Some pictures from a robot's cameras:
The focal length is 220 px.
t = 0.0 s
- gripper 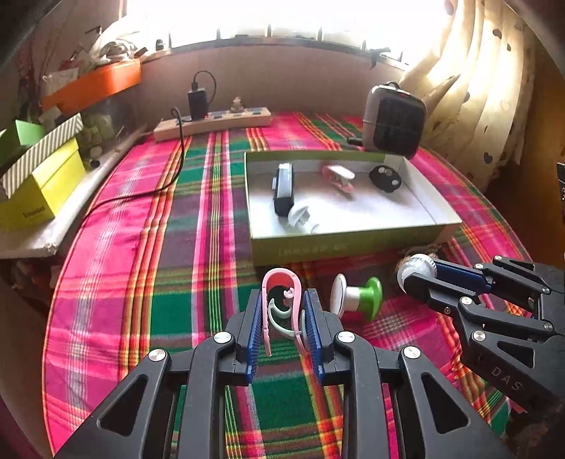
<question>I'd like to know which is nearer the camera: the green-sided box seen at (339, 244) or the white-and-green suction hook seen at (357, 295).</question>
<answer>white-and-green suction hook</answer>
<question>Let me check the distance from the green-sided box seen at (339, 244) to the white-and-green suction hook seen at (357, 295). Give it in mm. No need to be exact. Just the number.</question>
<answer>49</answer>
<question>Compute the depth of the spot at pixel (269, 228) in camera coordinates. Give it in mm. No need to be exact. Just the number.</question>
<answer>212</answer>
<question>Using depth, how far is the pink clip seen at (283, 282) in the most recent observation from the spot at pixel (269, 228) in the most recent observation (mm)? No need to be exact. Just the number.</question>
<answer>96</answer>
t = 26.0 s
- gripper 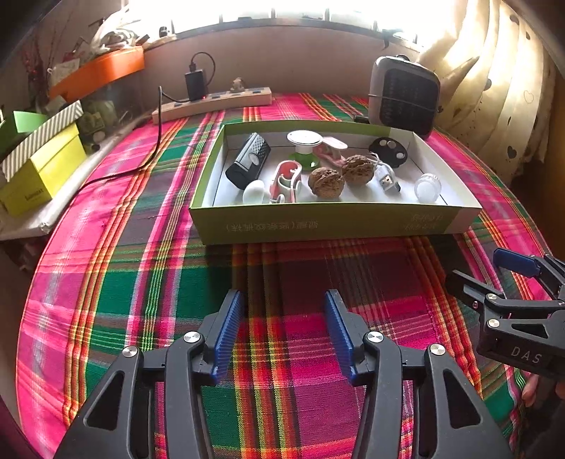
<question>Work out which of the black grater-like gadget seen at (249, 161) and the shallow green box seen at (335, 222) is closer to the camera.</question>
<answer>shallow green box</answer>
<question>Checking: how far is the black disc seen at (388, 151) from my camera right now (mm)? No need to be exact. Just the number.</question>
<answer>209</answer>
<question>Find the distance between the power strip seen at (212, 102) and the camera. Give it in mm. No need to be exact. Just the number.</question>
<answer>352</answer>
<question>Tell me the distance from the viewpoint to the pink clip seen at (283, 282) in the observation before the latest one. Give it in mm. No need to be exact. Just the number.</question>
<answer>124</answer>
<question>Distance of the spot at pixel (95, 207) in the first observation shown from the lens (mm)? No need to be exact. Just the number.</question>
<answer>218</answer>
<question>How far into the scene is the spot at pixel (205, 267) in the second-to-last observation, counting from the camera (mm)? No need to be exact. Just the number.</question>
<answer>182</answer>
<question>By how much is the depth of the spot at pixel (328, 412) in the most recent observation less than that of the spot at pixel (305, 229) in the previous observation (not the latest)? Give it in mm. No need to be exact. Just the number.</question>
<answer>130</answer>
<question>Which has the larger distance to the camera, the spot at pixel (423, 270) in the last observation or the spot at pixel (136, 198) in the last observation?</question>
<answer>spot at pixel (136, 198) in the last observation</answer>
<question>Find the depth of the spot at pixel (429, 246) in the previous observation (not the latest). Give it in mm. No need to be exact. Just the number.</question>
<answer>194</answer>
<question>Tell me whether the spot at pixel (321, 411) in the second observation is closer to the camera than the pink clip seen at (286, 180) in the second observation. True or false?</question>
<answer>True</answer>
